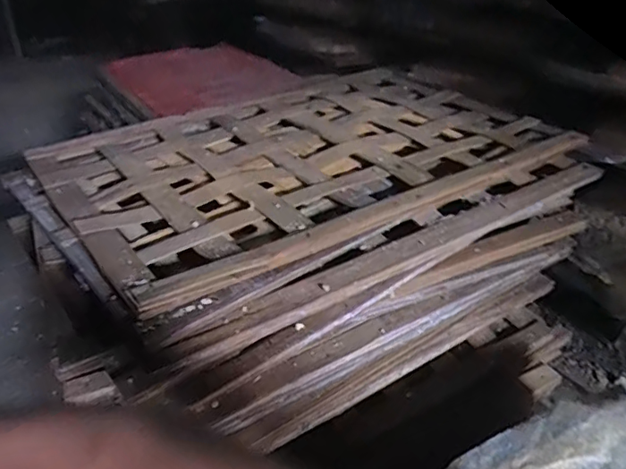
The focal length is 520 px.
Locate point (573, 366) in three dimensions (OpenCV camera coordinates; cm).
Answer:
(40.0, 20.2, 80.3)

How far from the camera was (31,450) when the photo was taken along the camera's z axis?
145 millimetres

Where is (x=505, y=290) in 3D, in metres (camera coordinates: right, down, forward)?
(0.233, 0.067, 0.632)

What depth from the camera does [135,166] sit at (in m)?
0.554

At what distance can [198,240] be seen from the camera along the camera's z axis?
436 millimetres

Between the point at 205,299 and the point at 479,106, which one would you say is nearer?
the point at 205,299

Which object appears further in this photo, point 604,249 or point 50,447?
point 604,249

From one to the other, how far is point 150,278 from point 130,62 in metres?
0.935

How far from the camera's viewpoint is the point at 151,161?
569 millimetres

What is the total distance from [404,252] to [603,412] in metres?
0.242

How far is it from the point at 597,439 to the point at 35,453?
48.2 cm

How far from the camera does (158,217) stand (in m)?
0.474

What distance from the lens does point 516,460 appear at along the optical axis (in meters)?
0.460

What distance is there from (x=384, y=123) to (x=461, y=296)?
8.88 inches

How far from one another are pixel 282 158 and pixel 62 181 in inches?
8.87

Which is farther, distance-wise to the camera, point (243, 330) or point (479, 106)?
point (479, 106)

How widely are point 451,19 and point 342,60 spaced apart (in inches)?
10.58

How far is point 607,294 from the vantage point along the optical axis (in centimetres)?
81.2

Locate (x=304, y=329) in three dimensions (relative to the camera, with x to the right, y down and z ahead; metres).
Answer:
(-0.007, 0.083, 0.456)

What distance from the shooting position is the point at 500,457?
46.1 centimetres

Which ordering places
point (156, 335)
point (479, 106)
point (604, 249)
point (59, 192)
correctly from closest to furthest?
point (156, 335)
point (59, 192)
point (479, 106)
point (604, 249)

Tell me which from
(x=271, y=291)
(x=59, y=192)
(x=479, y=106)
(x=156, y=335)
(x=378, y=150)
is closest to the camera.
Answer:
(x=156, y=335)

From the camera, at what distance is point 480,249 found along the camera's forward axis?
56.9cm
